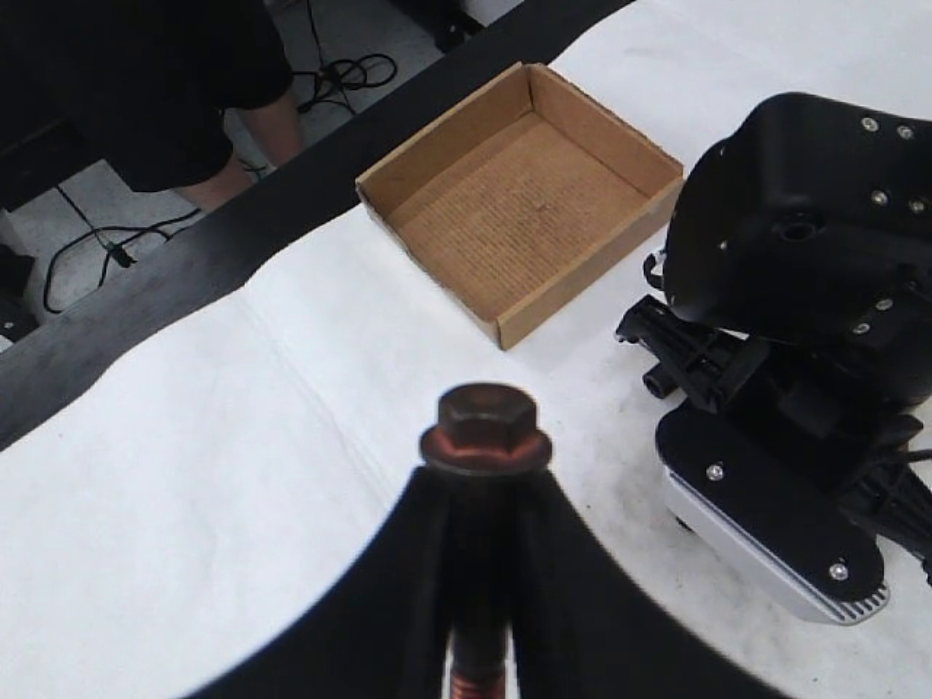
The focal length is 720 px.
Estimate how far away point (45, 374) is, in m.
0.49
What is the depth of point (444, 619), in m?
0.10
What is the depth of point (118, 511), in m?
0.43
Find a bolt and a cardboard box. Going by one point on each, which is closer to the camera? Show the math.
Bolt: pixel (484, 437), depth ≈ 10.4 cm
Cardboard box: pixel (520, 190), depth ≈ 50.7 cm
Depths: 10.4 < 50.7
Closer to the camera: bolt
